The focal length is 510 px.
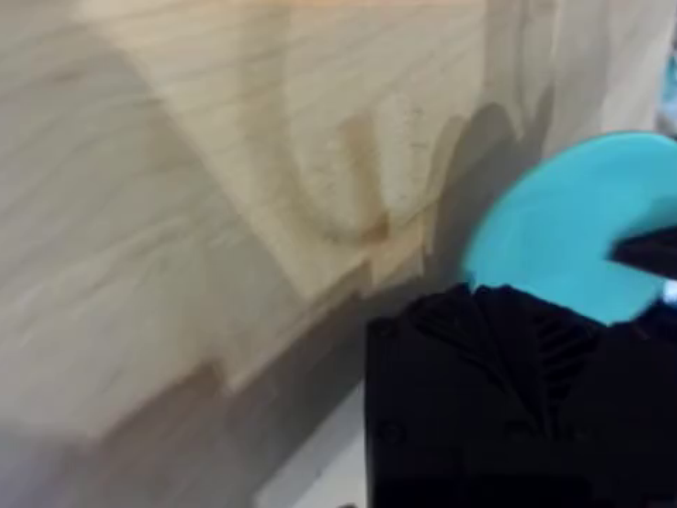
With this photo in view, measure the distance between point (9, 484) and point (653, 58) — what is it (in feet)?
2.381

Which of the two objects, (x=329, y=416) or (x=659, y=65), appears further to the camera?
(x=659, y=65)

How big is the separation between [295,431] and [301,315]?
0.039 m

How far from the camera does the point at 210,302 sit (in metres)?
0.116

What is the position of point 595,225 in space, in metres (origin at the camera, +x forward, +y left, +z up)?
(0.209, -0.106, 0.012)

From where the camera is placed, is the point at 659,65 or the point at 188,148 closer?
the point at 188,148

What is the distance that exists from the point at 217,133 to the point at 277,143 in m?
0.018

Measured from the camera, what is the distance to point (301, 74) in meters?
0.122

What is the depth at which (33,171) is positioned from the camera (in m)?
0.080

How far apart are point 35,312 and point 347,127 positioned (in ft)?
0.288

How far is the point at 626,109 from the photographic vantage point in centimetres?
52.0

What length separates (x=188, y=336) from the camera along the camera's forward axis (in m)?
0.114

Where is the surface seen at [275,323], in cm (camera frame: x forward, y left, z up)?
(13.7, 1.7, -1.9)

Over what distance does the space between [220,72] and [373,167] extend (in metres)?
0.064

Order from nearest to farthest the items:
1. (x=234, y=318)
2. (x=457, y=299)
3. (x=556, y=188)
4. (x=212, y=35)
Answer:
(x=212, y=35) < (x=234, y=318) < (x=457, y=299) < (x=556, y=188)

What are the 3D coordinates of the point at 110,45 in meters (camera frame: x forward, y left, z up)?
(0.084, 0.037, 0.034)

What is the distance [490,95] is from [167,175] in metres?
0.162

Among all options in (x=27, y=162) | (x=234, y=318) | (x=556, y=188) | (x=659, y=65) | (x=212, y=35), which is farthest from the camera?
(x=659, y=65)

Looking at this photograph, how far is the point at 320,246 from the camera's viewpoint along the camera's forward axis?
0.145 meters

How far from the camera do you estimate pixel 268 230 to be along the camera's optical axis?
0.126m

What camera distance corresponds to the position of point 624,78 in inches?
18.60

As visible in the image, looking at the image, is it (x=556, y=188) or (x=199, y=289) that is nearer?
(x=199, y=289)

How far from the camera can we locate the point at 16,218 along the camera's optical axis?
0.080m
